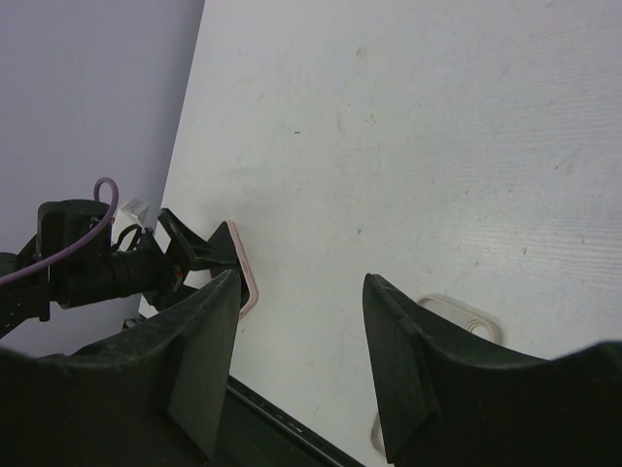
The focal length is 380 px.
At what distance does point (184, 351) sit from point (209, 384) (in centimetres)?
2.6

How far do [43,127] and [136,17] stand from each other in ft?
0.96

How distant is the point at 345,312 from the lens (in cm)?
40.6

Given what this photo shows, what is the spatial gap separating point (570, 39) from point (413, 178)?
0.535 ft

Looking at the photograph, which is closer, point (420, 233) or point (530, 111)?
point (530, 111)

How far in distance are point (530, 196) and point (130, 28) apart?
2.645ft

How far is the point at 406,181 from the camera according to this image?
382 mm

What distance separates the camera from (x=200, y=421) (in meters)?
0.09

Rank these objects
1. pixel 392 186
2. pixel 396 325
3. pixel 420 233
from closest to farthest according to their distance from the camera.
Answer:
pixel 396 325 < pixel 420 233 < pixel 392 186

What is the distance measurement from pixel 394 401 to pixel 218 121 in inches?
26.06

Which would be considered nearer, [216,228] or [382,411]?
[382,411]

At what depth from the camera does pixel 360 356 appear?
38.3cm

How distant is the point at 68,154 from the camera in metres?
0.71

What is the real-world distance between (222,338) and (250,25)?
68.1cm

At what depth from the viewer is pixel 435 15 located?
0.39 meters

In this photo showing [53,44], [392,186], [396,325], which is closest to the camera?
[396,325]

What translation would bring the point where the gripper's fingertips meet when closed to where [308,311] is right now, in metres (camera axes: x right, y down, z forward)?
(0.002, 0.074, 0.296)

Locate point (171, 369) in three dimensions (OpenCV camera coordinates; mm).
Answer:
(-26, 26, 73)

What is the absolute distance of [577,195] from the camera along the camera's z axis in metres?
0.28

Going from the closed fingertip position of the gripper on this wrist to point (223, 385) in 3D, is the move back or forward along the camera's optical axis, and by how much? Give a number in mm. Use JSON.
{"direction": "back", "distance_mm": 31}

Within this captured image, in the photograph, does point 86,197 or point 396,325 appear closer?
point 396,325

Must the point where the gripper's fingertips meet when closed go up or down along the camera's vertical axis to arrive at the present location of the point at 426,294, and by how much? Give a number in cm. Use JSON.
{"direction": "down", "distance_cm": 3.7}

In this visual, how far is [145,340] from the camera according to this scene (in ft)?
0.26

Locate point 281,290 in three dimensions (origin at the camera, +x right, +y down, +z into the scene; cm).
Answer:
(-3.5, 7.3, 48.5)

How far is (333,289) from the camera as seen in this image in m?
0.42

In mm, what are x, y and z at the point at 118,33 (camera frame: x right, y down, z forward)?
(-379, -394, 751)

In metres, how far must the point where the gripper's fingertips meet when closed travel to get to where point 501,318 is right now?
0.22
